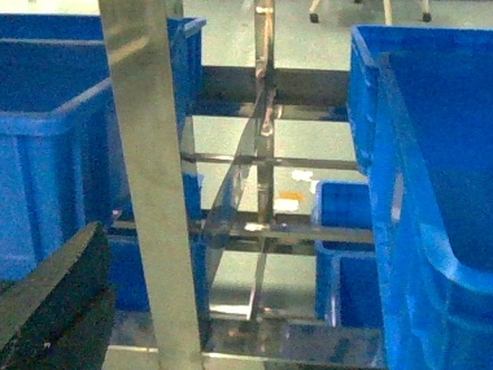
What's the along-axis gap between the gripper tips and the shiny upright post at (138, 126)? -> 20.8 cm
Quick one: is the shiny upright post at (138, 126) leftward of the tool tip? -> yes
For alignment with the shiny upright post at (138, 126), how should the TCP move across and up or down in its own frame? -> 9.9 cm left, 9.9 cm down
